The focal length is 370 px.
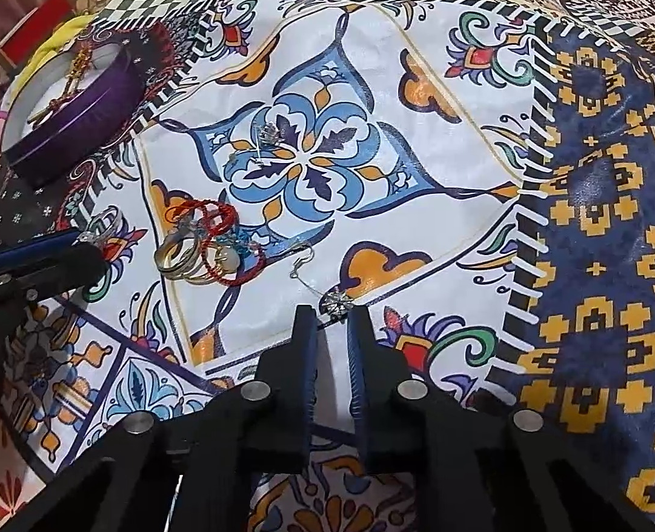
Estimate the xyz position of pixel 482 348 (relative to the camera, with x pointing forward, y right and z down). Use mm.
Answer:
(102, 45, 25)

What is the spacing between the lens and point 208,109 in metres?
0.17

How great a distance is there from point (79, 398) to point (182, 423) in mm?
84

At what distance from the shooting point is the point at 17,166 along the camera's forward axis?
157mm

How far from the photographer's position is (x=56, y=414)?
116 mm

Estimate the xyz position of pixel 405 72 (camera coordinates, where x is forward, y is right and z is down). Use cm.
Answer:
(15.4, 3.7, -8.9)

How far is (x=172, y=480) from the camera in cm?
6.6

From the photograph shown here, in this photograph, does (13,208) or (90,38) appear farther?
(90,38)

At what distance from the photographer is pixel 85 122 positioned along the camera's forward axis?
0.17m

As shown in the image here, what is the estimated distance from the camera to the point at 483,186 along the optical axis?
13.9 cm

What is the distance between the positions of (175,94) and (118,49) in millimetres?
53

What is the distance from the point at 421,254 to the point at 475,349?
4.3 centimetres

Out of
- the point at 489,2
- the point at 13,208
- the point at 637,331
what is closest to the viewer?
the point at 637,331

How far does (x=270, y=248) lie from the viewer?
14.2 centimetres

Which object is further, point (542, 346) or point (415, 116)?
point (415, 116)

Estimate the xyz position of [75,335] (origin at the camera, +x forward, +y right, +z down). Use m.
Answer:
(0.133, -0.108, 0.033)

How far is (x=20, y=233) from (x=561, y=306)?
9.92 inches

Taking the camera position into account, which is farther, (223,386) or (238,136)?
(238,136)

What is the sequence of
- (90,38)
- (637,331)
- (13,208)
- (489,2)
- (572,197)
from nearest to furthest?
(637,331)
(572,197)
(489,2)
(13,208)
(90,38)

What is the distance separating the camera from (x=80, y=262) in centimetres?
13.6

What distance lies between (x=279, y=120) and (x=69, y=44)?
0.981 feet

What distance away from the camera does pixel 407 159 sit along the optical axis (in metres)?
0.15
